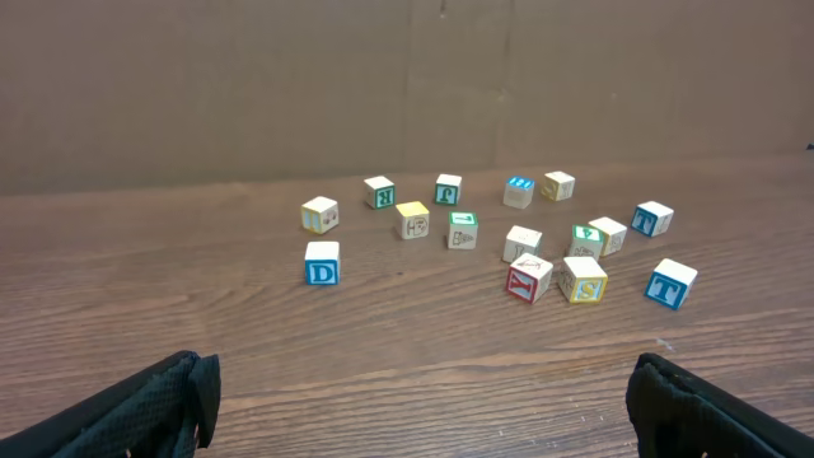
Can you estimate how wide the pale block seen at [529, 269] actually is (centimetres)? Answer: Approximately 3.7 cm.
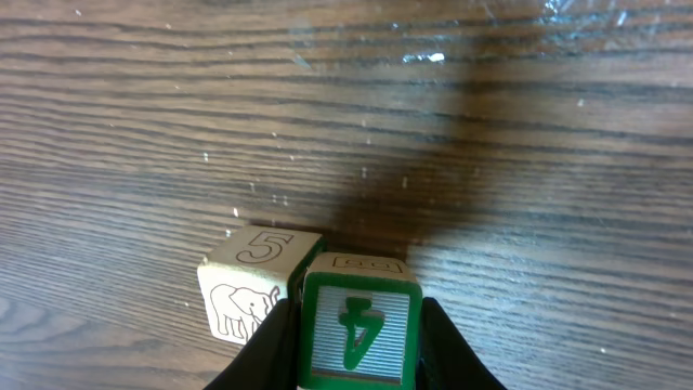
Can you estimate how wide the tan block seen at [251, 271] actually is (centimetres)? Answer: Approximately 3.8 cm.
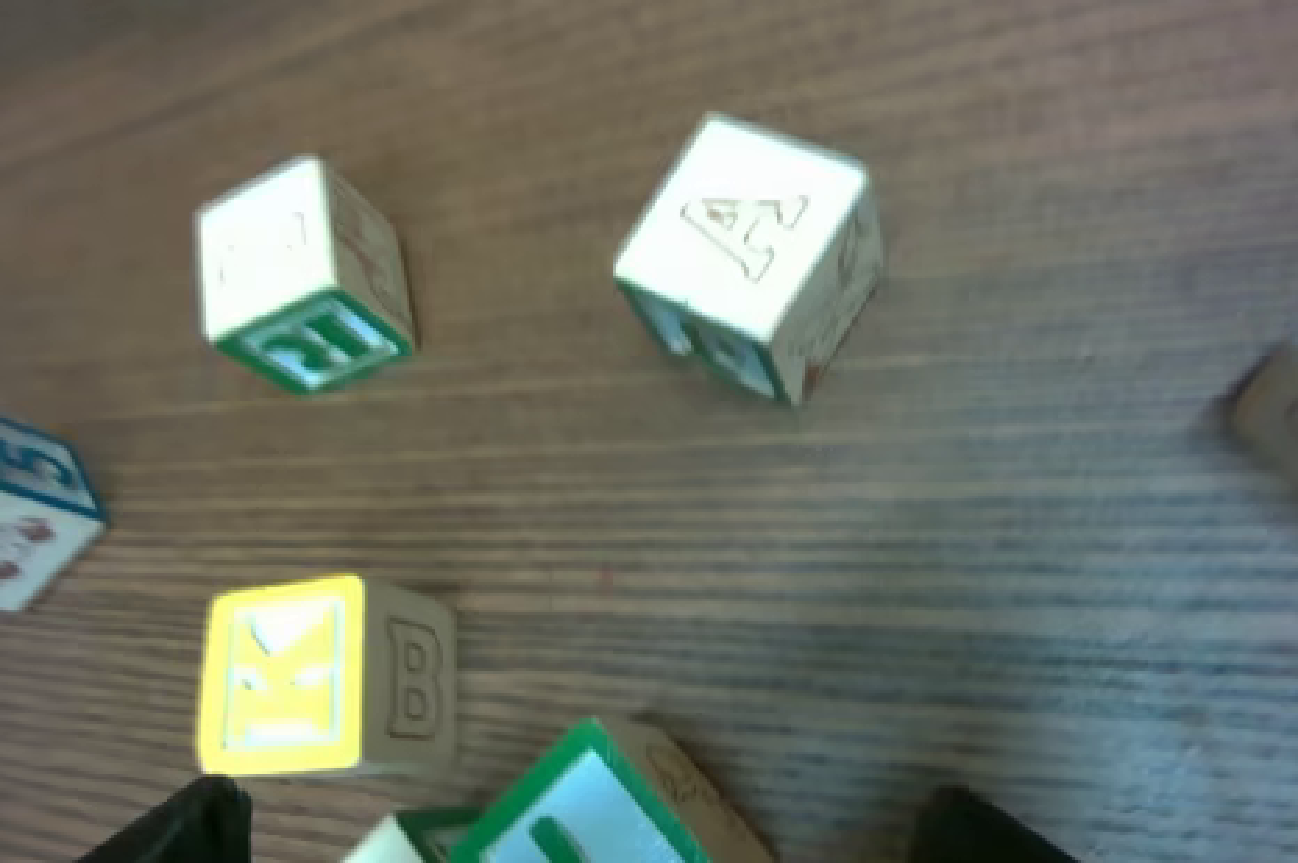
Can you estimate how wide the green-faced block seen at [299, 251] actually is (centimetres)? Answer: Approximately 4.3 cm.
